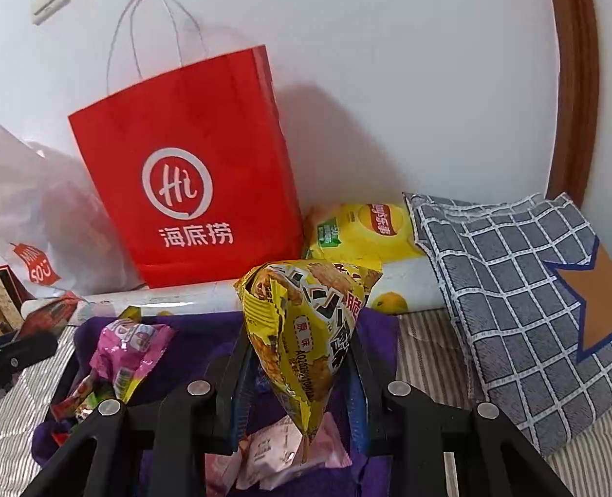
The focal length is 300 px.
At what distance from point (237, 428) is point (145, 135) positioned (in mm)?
282

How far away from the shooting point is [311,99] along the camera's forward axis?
35.5cm

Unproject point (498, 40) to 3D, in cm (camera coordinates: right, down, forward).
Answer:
(27.4, -29.7, 28.1)

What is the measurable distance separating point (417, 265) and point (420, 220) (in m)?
0.049

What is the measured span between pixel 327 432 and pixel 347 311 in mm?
157

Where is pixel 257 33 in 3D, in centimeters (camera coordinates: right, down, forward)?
(-5.8, -26.8, 30.1)

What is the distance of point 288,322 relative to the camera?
0.264 feet

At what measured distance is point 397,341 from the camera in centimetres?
26.5

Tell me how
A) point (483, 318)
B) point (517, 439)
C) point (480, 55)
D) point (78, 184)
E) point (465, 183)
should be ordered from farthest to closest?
point (465, 183) > point (78, 184) > point (480, 55) > point (483, 318) > point (517, 439)

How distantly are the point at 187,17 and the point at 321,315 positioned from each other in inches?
15.89

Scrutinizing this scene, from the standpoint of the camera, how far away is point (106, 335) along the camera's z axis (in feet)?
0.790

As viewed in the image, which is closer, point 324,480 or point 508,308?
point 324,480

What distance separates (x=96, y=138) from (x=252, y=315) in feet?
0.982

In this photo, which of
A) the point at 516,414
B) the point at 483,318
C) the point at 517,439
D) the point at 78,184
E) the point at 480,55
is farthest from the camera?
the point at 78,184

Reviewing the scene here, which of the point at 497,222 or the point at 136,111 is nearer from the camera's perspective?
the point at 136,111

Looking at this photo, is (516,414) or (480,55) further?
(480,55)

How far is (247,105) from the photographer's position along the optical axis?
0.233 m

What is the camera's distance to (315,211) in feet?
1.310

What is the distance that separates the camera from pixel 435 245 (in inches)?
10.69

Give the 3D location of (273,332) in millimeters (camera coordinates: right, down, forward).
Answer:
(-9, 23, 80)

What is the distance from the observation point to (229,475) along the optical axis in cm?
16.1

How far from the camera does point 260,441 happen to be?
0.599ft

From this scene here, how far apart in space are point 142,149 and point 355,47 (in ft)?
0.915
